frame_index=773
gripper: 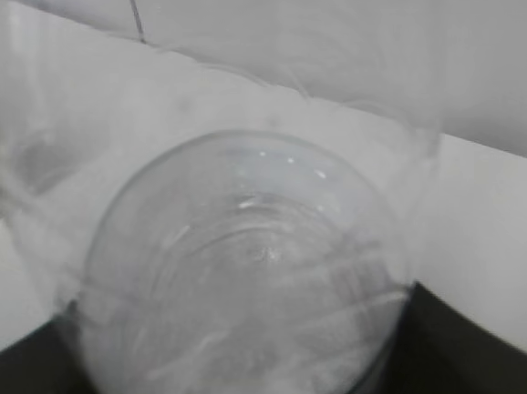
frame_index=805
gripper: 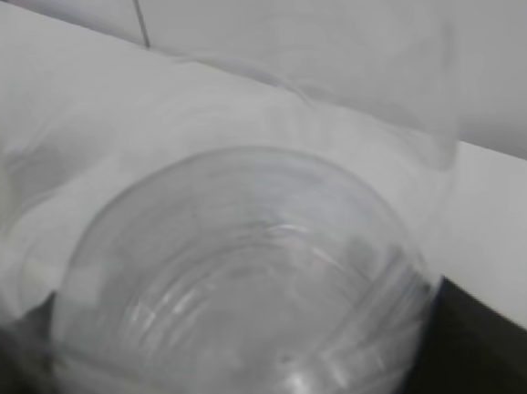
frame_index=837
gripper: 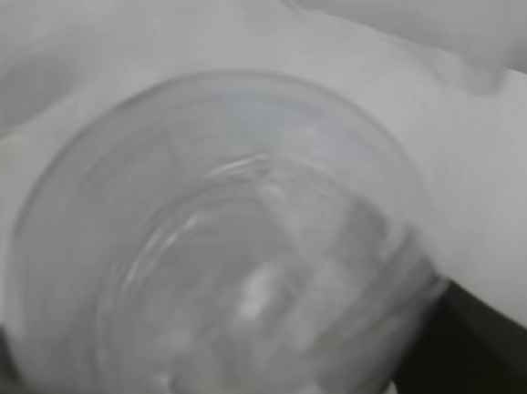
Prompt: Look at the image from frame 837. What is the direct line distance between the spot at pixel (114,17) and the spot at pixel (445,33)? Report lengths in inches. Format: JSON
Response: {"value_in": 9.3}

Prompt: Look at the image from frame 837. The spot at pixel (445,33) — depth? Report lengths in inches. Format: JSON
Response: {"value_in": 11.2}

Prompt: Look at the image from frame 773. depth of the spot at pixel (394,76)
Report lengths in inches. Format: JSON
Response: {"value_in": 12.0}

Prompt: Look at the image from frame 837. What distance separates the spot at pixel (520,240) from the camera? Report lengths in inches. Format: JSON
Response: {"value_in": 7.4}

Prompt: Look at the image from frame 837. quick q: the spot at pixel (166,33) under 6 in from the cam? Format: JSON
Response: {"value": false}

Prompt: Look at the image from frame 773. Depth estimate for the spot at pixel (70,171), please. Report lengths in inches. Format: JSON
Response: {"value_in": 11.8}

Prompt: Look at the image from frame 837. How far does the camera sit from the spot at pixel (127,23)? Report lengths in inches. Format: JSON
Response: {"value_in": 12.8}

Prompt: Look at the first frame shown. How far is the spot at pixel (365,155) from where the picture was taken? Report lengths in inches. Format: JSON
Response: {"value_in": 11.0}

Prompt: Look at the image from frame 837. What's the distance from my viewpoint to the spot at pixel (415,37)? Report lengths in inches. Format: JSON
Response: {"value_in": 10.9}

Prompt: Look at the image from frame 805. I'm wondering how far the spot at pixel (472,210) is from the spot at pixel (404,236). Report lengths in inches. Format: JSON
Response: {"value_in": 1.6}

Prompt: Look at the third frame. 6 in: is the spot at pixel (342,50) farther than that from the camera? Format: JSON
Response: {"value": true}

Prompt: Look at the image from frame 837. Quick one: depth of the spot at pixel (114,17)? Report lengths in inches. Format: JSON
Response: {"value_in": 13.0}

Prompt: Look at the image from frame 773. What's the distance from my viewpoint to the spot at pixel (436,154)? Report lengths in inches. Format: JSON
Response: {"value_in": 10.7}

